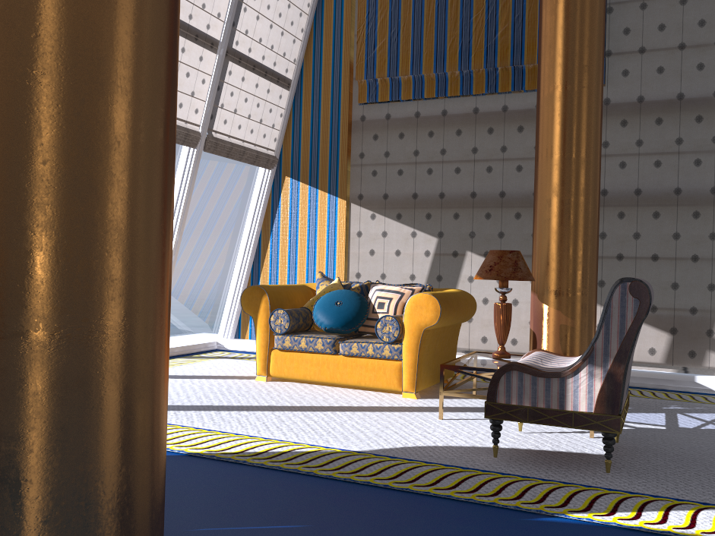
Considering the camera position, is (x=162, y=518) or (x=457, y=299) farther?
(x=457, y=299)

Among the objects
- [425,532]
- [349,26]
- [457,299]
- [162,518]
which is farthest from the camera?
[349,26]

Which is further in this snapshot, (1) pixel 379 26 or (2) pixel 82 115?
(1) pixel 379 26

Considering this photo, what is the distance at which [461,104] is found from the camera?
725 cm

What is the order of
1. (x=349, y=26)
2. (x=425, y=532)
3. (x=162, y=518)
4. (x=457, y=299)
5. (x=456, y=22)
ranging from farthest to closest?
(x=349, y=26) → (x=456, y=22) → (x=457, y=299) → (x=425, y=532) → (x=162, y=518)

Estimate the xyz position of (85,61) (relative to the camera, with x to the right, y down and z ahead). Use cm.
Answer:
(-46, -35, 114)

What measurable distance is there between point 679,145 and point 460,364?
4.79 meters

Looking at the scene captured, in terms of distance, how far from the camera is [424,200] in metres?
7.41

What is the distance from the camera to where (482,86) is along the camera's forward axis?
710cm

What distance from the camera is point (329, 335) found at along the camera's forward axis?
556 centimetres

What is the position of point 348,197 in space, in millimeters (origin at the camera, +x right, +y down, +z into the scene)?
(-106, -815, 7820)

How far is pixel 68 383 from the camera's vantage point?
113cm

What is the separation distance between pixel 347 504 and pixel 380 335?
248cm

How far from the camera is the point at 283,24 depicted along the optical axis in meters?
7.51

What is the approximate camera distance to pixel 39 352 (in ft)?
3.63

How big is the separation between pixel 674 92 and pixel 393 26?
9.78 feet

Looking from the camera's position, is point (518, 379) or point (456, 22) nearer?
point (518, 379)

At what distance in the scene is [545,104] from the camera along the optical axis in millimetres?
5172

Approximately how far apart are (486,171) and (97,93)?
6.29 meters

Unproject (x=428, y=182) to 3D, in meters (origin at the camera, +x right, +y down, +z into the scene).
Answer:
(0.78, -0.94, 7.40)

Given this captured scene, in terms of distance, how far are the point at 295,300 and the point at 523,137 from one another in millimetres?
2940

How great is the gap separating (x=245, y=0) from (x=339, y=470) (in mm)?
5245

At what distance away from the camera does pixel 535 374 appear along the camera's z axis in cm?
339
